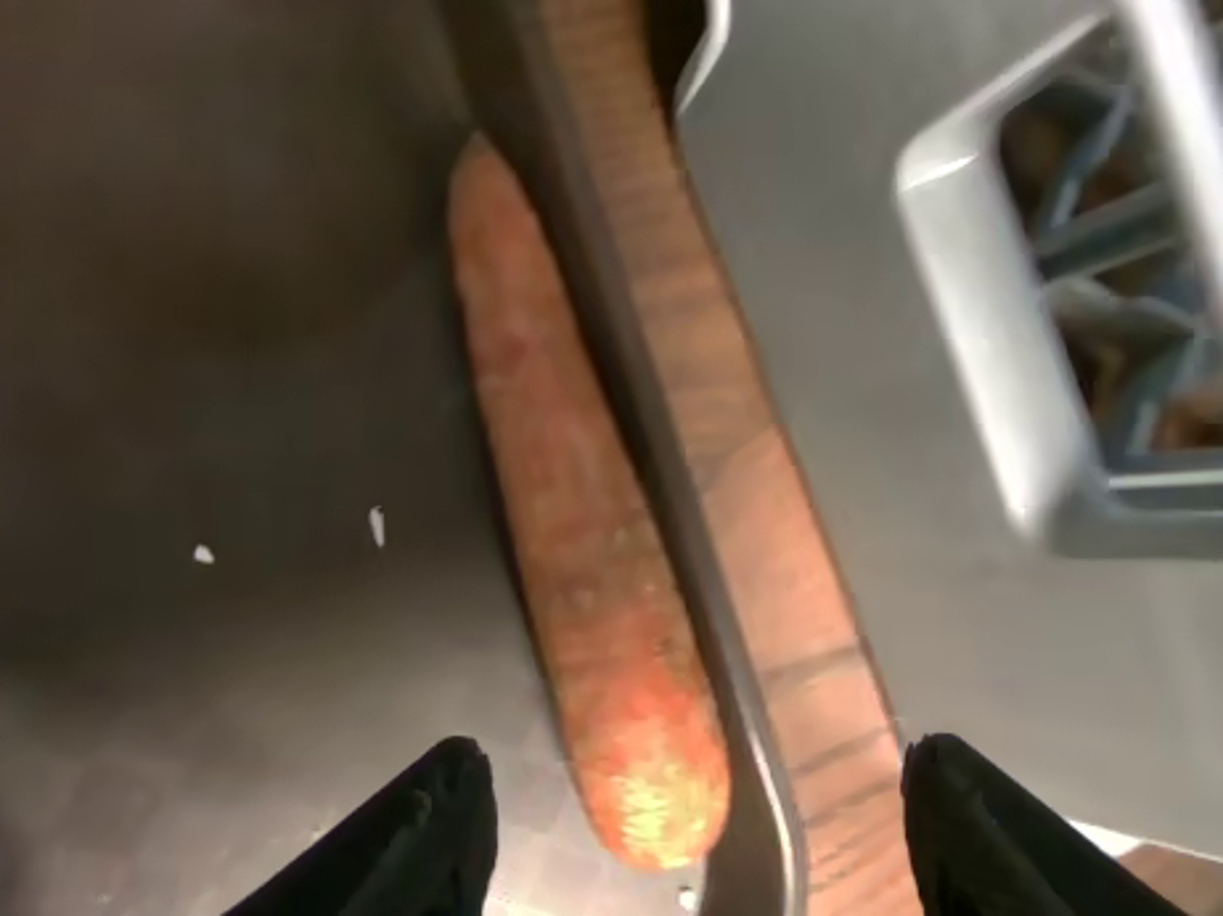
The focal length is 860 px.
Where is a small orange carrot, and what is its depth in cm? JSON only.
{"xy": [594, 610], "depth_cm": 14.0}
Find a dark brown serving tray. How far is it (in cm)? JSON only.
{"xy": [154, 398], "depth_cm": 14.1}
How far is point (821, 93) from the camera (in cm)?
13.4
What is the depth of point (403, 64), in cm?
15.6
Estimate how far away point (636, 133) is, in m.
0.171
